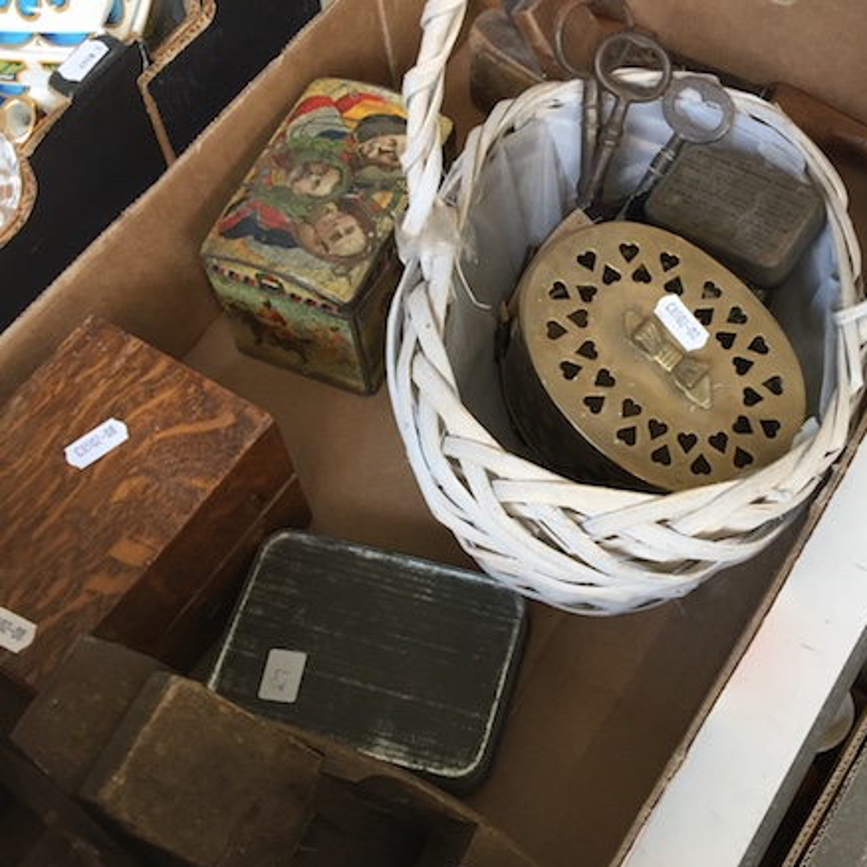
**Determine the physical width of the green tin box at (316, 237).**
about 87 millimetres

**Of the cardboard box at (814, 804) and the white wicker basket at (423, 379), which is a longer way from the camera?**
the cardboard box

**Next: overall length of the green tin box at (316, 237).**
about 141 millimetres

